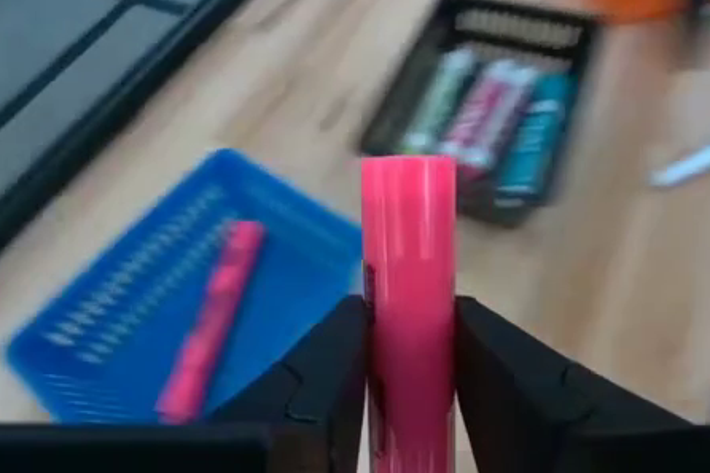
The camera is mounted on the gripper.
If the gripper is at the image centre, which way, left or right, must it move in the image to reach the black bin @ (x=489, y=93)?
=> Right.
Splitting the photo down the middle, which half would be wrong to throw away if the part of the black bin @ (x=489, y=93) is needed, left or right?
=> Right.
